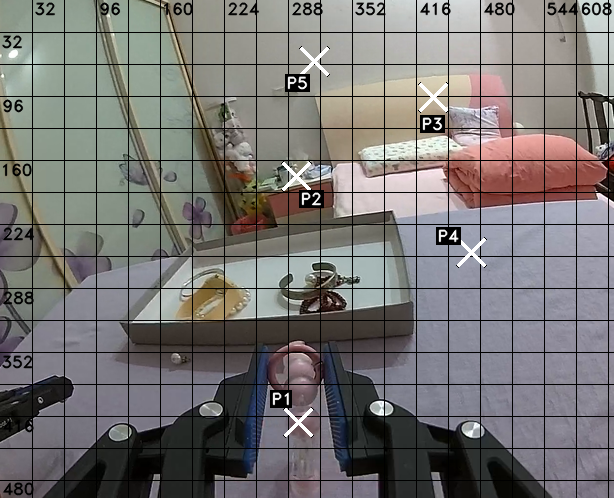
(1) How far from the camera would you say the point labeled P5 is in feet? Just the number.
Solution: 6.2
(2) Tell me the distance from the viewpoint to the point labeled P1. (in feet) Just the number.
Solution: 0.3
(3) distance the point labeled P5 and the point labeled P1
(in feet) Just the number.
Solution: 7.5
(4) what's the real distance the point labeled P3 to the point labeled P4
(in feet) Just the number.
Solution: 6.5
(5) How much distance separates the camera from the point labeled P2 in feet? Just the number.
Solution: 6.8
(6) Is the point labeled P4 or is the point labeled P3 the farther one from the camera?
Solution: point labeled P3
